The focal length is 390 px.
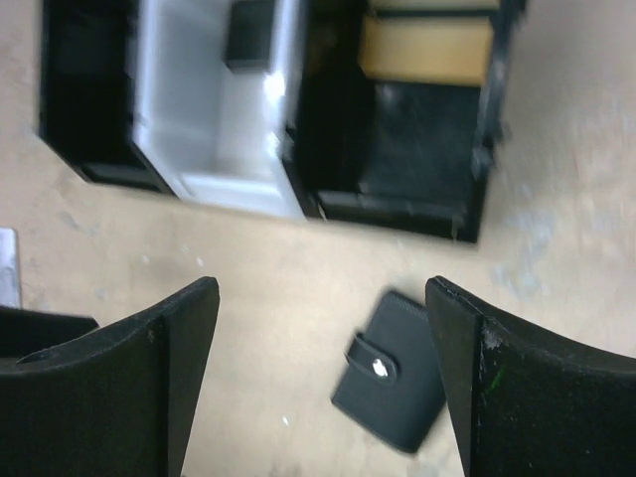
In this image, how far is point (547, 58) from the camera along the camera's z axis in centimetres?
24.3

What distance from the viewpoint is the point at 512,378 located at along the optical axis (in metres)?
0.083

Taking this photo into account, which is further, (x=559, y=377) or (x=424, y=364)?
(x=424, y=364)

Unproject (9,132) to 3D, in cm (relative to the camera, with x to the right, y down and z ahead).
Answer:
(-38.9, -13.7, 47.6)

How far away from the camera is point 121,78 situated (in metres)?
0.350

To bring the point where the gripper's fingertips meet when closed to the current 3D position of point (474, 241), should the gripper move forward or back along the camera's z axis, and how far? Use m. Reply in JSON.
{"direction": "forward", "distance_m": 0.087}

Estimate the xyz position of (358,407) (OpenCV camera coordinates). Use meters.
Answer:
(0.025, 0.123, 0.292)

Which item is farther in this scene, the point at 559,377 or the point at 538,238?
the point at 538,238

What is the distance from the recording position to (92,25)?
0.332m

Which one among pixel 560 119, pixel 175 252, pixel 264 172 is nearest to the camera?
pixel 560 119

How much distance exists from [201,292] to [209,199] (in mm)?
201

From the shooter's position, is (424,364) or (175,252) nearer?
(424,364)

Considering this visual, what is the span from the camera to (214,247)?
362mm

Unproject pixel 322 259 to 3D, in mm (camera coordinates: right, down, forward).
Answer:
(-2, 13, 318)

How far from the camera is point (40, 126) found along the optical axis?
1.052ft

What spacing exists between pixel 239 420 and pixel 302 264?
0.168m

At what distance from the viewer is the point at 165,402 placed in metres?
0.102

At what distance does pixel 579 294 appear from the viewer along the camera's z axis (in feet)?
0.809

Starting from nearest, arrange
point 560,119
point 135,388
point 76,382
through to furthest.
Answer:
point 76,382 < point 135,388 < point 560,119

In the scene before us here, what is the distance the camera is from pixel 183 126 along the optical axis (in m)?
0.306

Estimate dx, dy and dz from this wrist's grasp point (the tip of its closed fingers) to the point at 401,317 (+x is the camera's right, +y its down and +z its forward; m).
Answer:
(0.055, 0.036, 0.123)

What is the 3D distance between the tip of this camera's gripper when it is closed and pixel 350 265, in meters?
0.161

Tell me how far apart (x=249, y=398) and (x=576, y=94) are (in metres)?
0.348

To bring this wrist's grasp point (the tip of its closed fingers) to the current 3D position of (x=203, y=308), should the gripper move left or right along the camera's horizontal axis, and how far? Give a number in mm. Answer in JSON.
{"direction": "left", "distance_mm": 40}

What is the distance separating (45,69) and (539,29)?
371 mm

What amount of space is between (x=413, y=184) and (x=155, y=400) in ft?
0.745

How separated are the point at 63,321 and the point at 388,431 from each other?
27.8 centimetres
